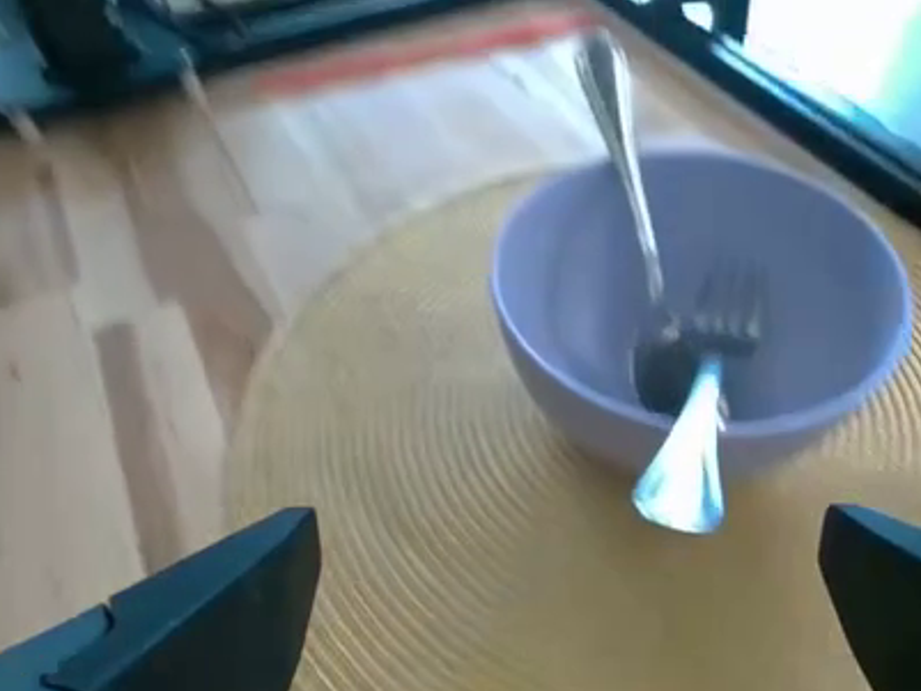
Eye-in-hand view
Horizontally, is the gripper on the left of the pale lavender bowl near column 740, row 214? yes
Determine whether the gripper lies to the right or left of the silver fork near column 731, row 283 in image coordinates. left
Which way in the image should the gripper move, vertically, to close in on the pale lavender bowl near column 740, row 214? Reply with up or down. up
